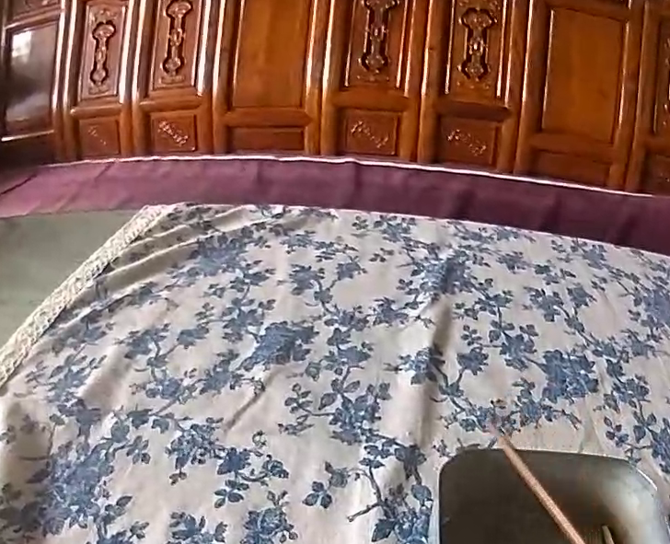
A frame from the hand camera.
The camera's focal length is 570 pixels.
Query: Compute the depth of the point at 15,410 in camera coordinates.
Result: 14.8 inches
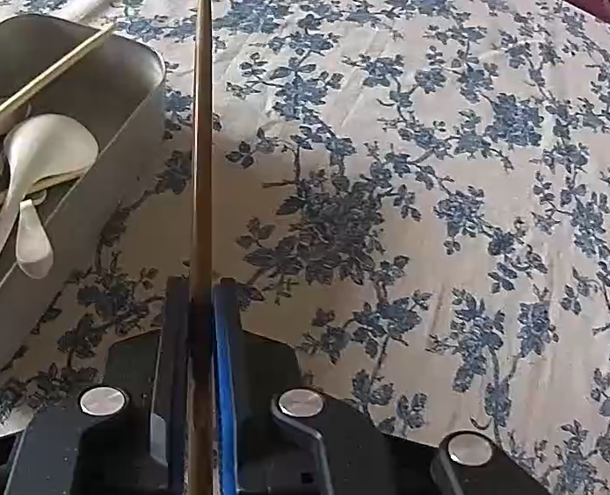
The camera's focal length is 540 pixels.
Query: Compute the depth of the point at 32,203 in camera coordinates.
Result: 10.1 inches
